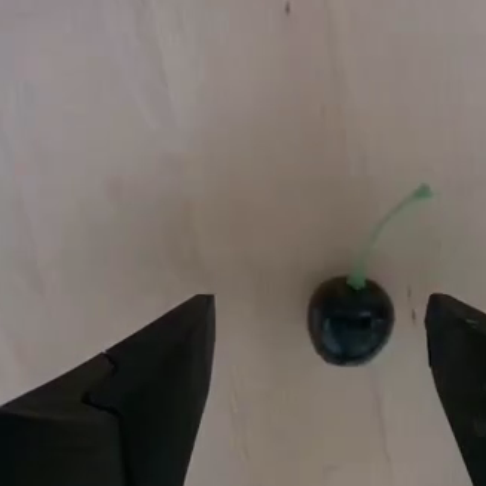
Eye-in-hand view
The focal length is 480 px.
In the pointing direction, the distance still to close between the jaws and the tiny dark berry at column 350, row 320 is 1.5 centimeters.
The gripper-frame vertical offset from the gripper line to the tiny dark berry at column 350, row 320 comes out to 0.9 centimeters down.
